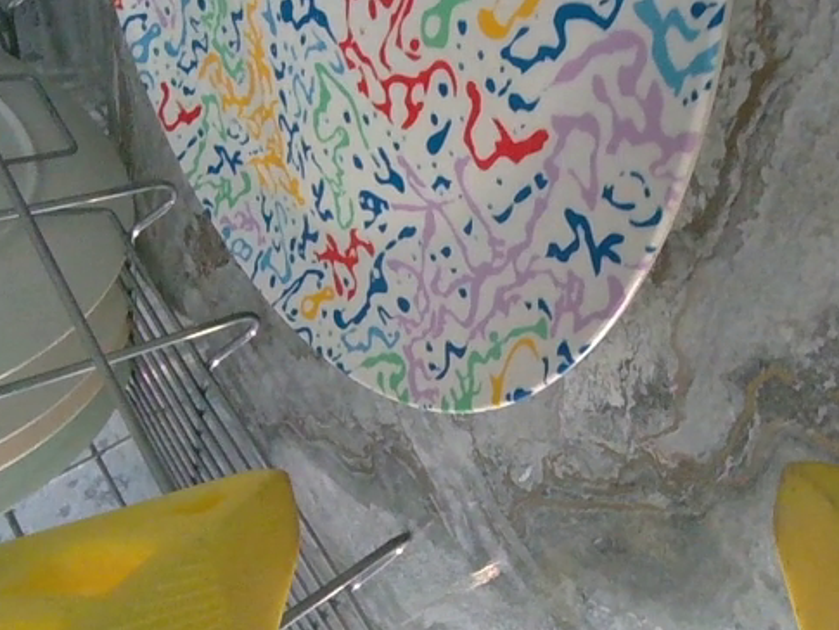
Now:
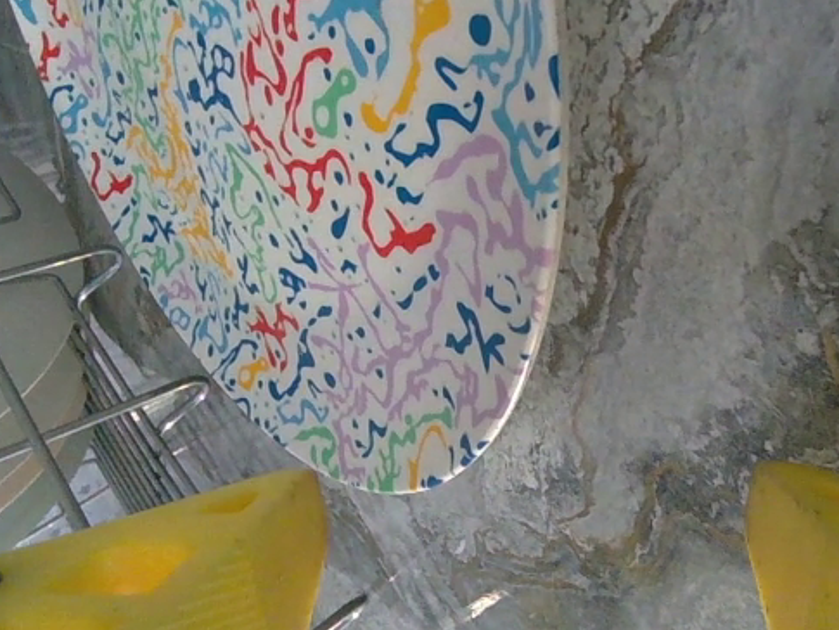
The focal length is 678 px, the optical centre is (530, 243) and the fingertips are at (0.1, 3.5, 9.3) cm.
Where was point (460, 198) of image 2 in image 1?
[582, 100]
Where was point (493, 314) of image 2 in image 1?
[611, 214]
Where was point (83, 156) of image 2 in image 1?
[152, 86]
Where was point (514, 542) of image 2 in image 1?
[588, 465]
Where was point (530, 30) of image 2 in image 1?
out of view
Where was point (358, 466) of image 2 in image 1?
[431, 388]
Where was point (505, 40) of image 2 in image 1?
out of view
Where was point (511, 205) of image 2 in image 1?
[647, 98]
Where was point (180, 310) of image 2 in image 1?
[243, 242]
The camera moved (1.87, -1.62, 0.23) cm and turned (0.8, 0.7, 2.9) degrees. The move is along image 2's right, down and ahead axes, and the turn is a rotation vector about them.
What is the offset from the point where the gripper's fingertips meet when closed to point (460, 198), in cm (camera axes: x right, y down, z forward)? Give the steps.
Same point in image 1: (582, 100)
Lens distortion: small
Corrected for the turn = (582, 100) rotated by (-0.8, -0.7, -2.9) degrees = (567, 108)
Parallax in x = 567 - 460 = 107 px
Pixels from centre = 567 - 530 = 37 px
Depth = (focal length * move right - pixels from centre * move ahead) / parallax = (678 * 1.87 - 37 * 0.23) / 107 = (1267.86 - 8.51) / 107 = 1259.35 / 107 = 11.8 cm
Right of the camera = (x - centre x) * depth / focal length = (460 - 530) * 11.8 / 678 = -1.2 cm
Down from the camera = (y - centre y) * depth / focal length = (198 - 243) * 11.8 / 678 = -0.8 cm
Offset = (right, down, depth) - fingertips = (-1.2, -0.8, 11.8) - (0.1, 3.5, 9.3) = (-1.3, -4.3, 2.5) cm
Would closing now pinch that exact spot? no
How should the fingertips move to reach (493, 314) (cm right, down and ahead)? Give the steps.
Same point in image 1: (611, 214)
Lens distortion: small
Corrected for the turn = (611, 214) rotated by (-0.8, -0.7, -2.9) degrees = (601, 220)
Parallax in x = 601 - 493 = 108 px
Pixels from centre = 601 - 530 = 71 px
Depth = (focal length * move right - pixels from centre * move ahead) / parallax = (678 * 1.87 - 71 * 0.23) / 108 = (1267.86 - 16.33) / 108 = 1251.53 / 108 = 11.6 cm
Right of the camera = (x - centre x) * depth / focal length = (493 - 530) * 11.6 / 678 = -0.6 cm
Down from the camera = (y - centre y) * depth / focal length = (314 - 243) * 11.6 / 678 = 1.2 cm
Offset = (right, down, depth) - fingertips = (-0.6, 1.2, 11.6) - (0.1, 3.5, 9.3) = (-0.7, -2.3, 2.3) cm
Would closing now pinch that exact spot? no
